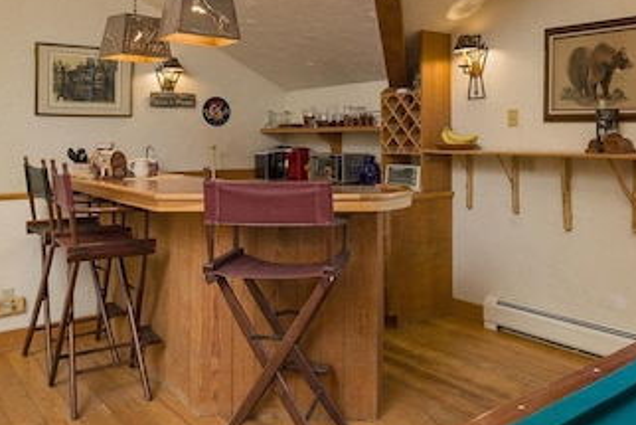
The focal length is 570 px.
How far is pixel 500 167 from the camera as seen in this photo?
147 inches

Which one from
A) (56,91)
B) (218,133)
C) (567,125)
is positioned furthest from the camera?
(218,133)

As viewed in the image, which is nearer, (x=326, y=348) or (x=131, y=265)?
(x=326, y=348)

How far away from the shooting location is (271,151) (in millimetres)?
5210

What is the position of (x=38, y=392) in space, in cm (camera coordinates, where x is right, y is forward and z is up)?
(-137, 298, -87)

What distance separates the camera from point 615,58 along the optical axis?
9.89 feet

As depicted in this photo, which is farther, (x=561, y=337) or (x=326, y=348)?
(x=561, y=337)

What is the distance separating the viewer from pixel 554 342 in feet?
11.4

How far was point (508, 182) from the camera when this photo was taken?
3.69 metres

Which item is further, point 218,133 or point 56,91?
point 218,133

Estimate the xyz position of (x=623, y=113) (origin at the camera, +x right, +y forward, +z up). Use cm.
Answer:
(169, 304, 55)

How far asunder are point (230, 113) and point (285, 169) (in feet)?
2.74

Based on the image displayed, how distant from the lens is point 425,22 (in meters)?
3.72

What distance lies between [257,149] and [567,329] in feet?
10.2

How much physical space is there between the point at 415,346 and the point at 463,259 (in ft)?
2.74

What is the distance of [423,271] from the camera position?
396 centimetres

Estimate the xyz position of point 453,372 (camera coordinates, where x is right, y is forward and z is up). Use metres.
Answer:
(0.73, 3.12, -0.84)

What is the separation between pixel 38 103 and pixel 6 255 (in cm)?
133

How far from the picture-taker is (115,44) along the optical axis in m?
3.11

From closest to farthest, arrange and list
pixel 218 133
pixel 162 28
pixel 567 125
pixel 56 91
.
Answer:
pixel 162 28 → pixel 567 125 → pixel 56 91 → pixel 218 133

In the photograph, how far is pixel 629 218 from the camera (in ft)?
10.2

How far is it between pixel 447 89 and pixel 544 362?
74.1 inches

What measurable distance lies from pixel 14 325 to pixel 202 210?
1961mm
